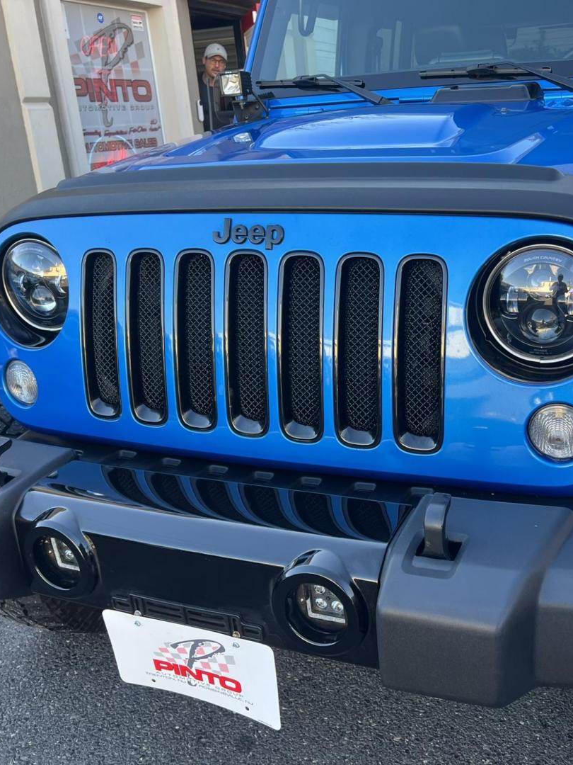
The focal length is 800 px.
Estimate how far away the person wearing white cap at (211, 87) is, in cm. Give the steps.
Edges: (210, 43), (217, 128)
True span: about 32.7 cm
Span in the image = sqrt((217 - 210)^2 + (128 - 43)^2) = 85 px
Depth = focal length * true span / span in the image = 800 * 32.7 / 85 = 307.8 cm
